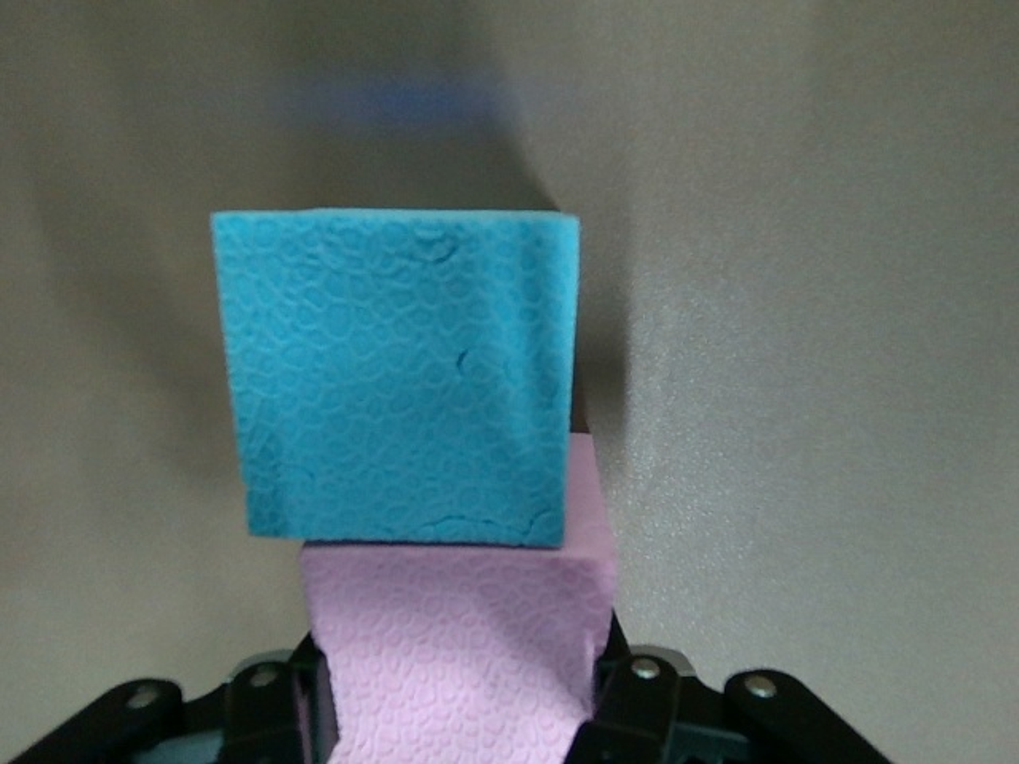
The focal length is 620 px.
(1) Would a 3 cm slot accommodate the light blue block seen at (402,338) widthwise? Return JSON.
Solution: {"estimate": false}
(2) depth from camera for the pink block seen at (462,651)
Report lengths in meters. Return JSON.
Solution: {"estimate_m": 0.115}
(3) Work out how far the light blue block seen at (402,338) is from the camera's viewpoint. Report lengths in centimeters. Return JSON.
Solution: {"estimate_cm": 10.4}
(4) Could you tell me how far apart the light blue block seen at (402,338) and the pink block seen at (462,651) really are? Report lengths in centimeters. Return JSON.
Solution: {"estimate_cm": 6.0}
